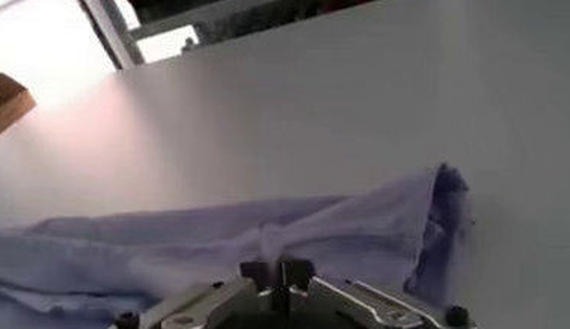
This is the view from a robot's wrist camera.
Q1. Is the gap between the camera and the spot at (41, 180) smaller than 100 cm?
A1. Yep.

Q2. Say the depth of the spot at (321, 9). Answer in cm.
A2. Roughly 137.9 cm.

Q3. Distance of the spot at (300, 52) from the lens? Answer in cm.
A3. Roughly 60.8 cm.

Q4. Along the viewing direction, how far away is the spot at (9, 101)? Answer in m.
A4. Roughly 2.695 m.

